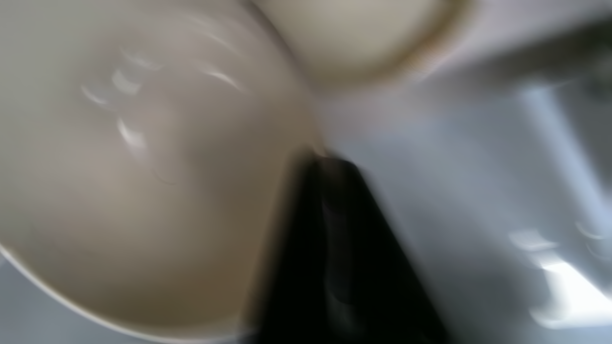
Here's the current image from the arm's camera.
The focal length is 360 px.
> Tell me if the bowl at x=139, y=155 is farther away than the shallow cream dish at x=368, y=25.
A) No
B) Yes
A
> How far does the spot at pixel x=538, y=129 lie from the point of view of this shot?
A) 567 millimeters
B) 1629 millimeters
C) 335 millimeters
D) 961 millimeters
A
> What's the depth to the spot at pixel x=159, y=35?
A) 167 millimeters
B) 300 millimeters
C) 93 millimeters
A
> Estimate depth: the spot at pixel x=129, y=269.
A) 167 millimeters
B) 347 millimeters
A
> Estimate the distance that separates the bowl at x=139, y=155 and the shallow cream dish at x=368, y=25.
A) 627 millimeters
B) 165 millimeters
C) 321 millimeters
B
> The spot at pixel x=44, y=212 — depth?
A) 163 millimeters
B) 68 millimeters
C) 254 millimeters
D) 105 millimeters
A
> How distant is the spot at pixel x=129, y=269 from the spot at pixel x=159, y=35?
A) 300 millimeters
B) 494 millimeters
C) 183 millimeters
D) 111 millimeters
D
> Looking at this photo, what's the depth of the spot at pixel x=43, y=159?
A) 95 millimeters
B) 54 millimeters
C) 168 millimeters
C
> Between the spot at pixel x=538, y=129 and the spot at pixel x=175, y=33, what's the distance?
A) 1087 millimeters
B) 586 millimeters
B
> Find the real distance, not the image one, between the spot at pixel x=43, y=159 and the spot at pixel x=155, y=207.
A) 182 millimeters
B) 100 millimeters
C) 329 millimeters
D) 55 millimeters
D
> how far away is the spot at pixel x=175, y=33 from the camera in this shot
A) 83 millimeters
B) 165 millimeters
B
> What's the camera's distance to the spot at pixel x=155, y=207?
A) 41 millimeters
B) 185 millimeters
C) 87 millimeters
B
